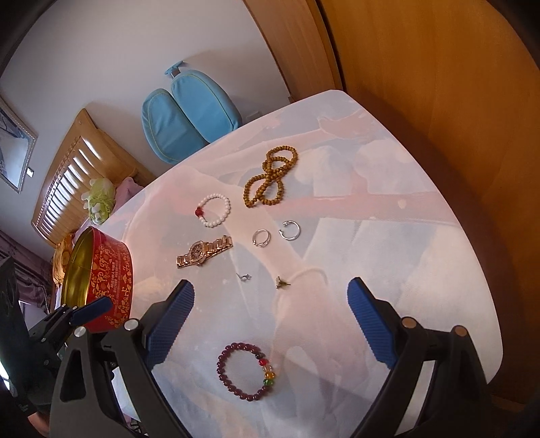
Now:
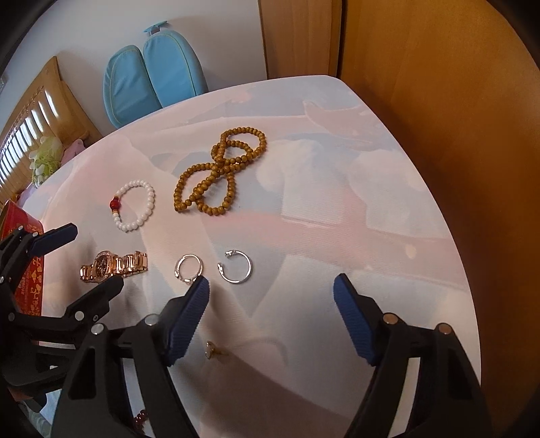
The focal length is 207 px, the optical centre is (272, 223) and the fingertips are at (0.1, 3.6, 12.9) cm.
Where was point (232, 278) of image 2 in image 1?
[289, 237]
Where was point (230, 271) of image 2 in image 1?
[287, 233]
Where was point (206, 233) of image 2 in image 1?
[269, 215]
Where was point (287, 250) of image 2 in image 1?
[320, 215]
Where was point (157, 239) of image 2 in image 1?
[236, 226]
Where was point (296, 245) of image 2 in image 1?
[325, 212]
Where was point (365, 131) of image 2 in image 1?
[363, 129]
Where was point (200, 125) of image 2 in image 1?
[249, 150]
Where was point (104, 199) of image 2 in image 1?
[188, 211]
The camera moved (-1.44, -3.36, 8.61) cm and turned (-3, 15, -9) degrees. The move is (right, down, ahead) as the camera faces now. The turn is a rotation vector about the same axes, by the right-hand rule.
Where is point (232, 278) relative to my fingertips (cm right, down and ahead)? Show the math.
Match in image 1: (289, 237)
Lens distortion: small
Without the rotation = (289, 237) rotated by (3, -15, 9) degrees = (233, 224)
Shift in y = 224 - 278 = -54 px
Pixels from centre = 224 - 223 = 1 px
Depth = (focal length * move down - pixels from centre * move ahead) / shift = (207 * (-3.36) - 1 * 8.61) / (-54) = (-695.52 - 8.61) / (-54) = -704.13 / (-54) = 13.0 cm
Right of the camera = (x - centre x) * depth / focal length = (232 - 272) * 13.0 / 207 = -2.5 cm
Down from the camera = (y - centre y) * depth / focal length = (278 - 223) * 13.0 / 207 = 3.5 cm
From the fingertips = (right, down, depth) - fingertips = (-2.5, 3.5, 13.0) - (0.1, 3.6, 12.9) = (-2.6, -0.1, 0.1) cm
Between the fingers? maybe
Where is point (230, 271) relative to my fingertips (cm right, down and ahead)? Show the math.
Match in image 1: (287, 233)
Lens distortion: small
Without the rotation = (287, 233) rotated by (3, -15, 9) degrees = (232, 220)
Shift in y = 220 - 271 = -51 px
Pixels from centre = 220 - 223 = -3 px
Depth = (focal length * move down - pixels from centre * move ahead) / shift = (207 * (-3.36) - (-3) * 8.61) / (-51) = (-695.52 - (-25.83)) / (-51) = -669.69 / (-51) = 13.1 cm
Right of the camera = (x - centre x) * depth / focal length = (230 - 272) * 13.1 / 207 = -2.7 cm
Down from the camera = (y - centre y) * depth / focal length = (271 - 223) * 13.1 / 207 = 3.0 cm
From the fingertips = (right, down, depth) - fingertips = (-2.7, 3.0, 13.1) - (0.1, 3.6, 12.9) = (-2.8, -0.6, 0.2) cm
Between the fingers? maybe
